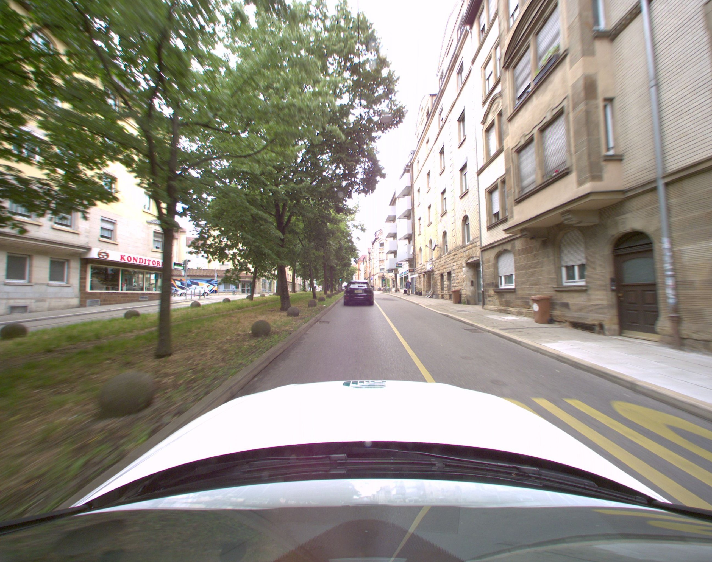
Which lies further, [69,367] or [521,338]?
[521,338]

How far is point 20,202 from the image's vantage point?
17.2 feet

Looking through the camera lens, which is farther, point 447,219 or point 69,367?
point 447,219

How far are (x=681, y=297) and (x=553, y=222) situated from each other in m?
3.90

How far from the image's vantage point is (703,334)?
500 cm

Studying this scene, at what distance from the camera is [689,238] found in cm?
523

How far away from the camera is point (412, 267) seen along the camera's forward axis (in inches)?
1193

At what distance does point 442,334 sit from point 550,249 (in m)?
4.99

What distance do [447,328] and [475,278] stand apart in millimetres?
8566

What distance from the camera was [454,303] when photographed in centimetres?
1754

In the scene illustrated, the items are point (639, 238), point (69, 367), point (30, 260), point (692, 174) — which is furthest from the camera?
point (30, 260)

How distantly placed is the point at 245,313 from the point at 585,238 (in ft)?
40.0

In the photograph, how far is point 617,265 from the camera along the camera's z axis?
6944 mm

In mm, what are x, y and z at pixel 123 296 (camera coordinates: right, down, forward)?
(-18369, 1331, 20620)

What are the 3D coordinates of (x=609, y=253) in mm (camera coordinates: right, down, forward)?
(6590, -680, 7053)

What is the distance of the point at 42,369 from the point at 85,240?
60.8 feet

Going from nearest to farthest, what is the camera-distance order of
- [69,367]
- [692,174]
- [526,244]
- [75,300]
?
[69,367], [692,174], [526,244], [75,300]

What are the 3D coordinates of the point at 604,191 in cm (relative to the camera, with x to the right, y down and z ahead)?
(588, -209, 644)

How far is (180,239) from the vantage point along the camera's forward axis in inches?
2693

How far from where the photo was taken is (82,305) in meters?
17.5

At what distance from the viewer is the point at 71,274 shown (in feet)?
55.8

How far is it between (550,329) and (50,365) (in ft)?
37.2
